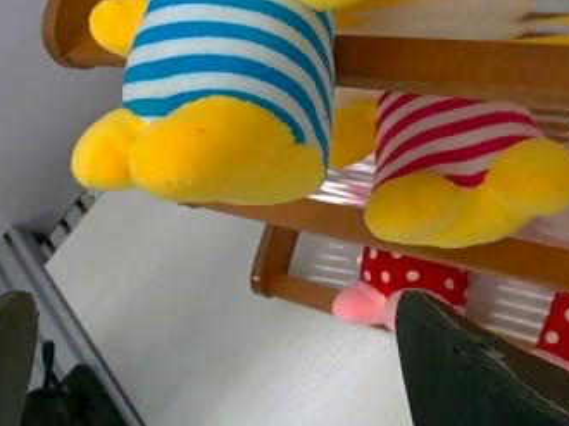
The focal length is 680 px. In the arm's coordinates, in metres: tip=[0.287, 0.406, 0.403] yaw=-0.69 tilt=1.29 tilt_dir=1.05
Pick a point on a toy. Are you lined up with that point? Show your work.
Toy: pixel (225, 33)
Where the gripper would land if lowered vertically: (513, 419)
Offset right in the image ≈ -0.016 m
Offset up in the image ≈ 0.096 m
Image right, in the arm's axes = (cos(yaw), sin(yaw)) = (cos(-0.69), sin(-0.69)) = (0.771, -0.637)
Image up, in the arm's axes = (-sin(yaw), cos(yaw)) = (0.637, 0.771)
Move = offset right * image right + offset up * image up = -0.016 * (0.771, -0.637) + 0.096 * (0.637, 0.771) = (0.049, 0.084) m
Goal = tip + move = (0.287, 0.406) + (0.049, 0.084) = (0.336, 0.490) m
Length of the move = sqrt(0.049^2 + 0.084^2) = 0.097 m
Lined up (within 0.02 m)? 0.097 >= 0.02, so no
